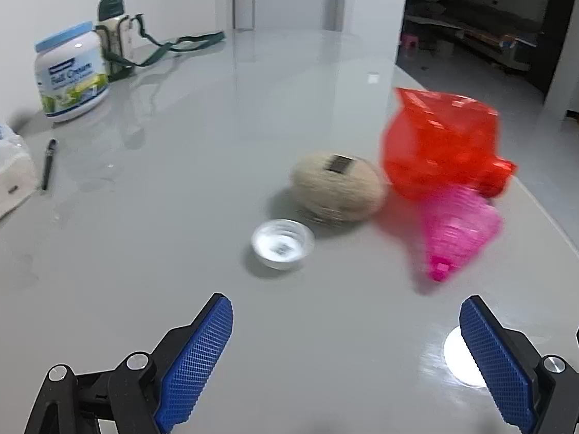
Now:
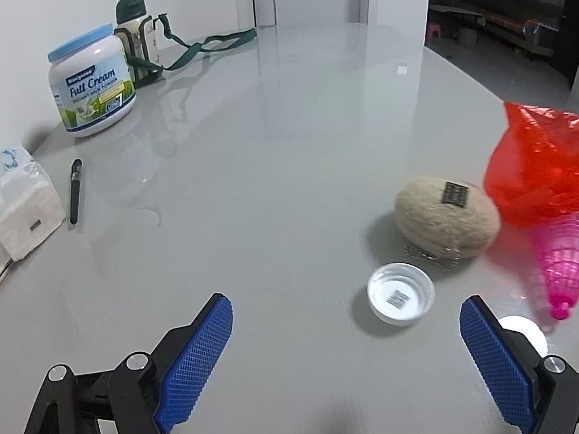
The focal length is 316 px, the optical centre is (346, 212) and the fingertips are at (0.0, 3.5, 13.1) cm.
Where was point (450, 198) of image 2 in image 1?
[334, 167]
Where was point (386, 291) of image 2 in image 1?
[272, 242]
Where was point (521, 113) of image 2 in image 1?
[408, 96]
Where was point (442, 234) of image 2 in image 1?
[322, 195]
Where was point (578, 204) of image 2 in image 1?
[467, 178]
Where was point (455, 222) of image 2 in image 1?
[334, 186]
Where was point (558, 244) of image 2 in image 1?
[440, 212]
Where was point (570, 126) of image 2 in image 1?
[455, 105]
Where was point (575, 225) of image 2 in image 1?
[459, 195]
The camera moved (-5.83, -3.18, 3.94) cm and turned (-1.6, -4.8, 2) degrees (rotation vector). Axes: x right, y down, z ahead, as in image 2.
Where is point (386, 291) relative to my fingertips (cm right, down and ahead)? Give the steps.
Same point in image 1: (272, 242)
Lens distortion: small
Without the rotation = (272, 242) rotated by (1.6, 4.8, -2) degrees = (300, 235)
Parallax in x = 300 - 386 = -86 px
Pixels from centre = 300 - 346 = -46 px
Depth = (focal length × move right - pixels from centre × move ahead) / parallax = (316 × (-5.83) - (-46) × 3.94) / (-86) = (-1842.28 - (-181.24)) / (-86) = -1661.04 / (-86) = 19.3 cm
Right of the camera ≈ 2.5 cm
Down from the camera ≈ 5.0 cm
Offset = (right, down, depth) - fingertips = (2.5, 5.0, 19.3) - (0.0, 3.5, 13.1) = (2.5, 1.5, 6.2) cm
If I closed now, would that point be between the fingertips? no
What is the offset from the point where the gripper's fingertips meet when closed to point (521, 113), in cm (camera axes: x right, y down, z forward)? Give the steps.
Same point in image 1: (408, 96)
Lens distortion: too large to triangulate
Depth ≈ 19.3 cm
Right of the camera ≈ 12.5 cm
Down from the camera ≈ -7.1 cm
Offset = (right, down, depth) - fingertips = (12.5, -7.1, 19.3) - (0.0, 3.5, 13.1) = (12.5, -10.6, 6.2) cm
If I closed now, would that point be between the fingertips? no
